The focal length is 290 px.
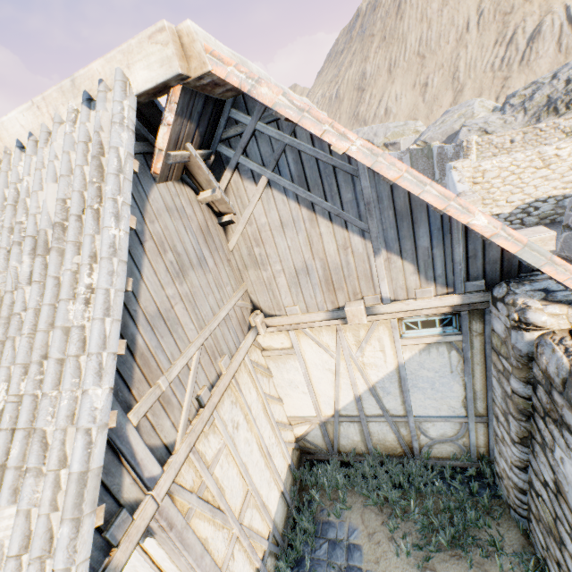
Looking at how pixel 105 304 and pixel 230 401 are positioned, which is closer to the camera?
pixel 105 304

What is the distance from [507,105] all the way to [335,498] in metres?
34.6

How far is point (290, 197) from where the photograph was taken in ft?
10.7

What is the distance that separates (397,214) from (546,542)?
383cm

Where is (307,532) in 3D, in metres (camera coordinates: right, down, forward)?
(0.33, 3.67, 4.26)

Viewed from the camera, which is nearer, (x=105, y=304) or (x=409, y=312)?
(x=105, y=304)

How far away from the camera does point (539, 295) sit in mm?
2605

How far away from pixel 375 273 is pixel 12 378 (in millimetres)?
3310

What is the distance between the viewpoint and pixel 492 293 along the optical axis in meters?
3.02

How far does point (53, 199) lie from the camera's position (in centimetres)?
226

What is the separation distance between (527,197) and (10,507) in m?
15.5

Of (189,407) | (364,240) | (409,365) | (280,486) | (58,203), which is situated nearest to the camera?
(58,203)

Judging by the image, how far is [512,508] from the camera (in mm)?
3699

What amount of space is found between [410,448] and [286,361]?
8.13 ft

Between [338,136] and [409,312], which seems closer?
[338,136]

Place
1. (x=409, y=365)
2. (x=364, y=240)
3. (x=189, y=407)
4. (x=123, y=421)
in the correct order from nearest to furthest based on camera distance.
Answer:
(x=123, y=421) < (x=189, y=407) < (x=364, y=240) < (x=409, y=365)

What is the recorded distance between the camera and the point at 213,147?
3191mm

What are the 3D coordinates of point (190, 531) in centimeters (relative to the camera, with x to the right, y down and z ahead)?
(-86, 222, 258)

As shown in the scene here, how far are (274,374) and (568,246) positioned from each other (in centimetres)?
840

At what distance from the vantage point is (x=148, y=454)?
2.10 m

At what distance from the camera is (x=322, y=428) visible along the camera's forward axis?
4.89 m

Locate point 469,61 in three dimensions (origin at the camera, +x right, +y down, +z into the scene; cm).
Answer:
(3155, -3861, 4912)

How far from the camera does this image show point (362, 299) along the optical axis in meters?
3.57
